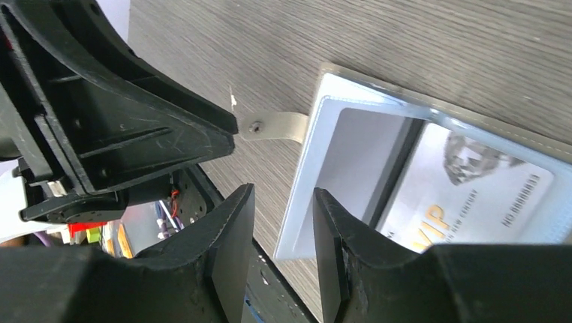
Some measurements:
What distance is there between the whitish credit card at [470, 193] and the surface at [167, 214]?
About 395 mm.
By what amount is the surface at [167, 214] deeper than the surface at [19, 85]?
About 291 mm.
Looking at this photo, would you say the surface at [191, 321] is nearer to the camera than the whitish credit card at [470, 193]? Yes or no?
Yes.
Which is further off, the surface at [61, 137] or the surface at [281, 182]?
The surface at [281, 182].
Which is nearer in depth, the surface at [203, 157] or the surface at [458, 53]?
The surface at [458, 53].
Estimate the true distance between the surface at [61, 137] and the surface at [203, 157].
About 72 mm.
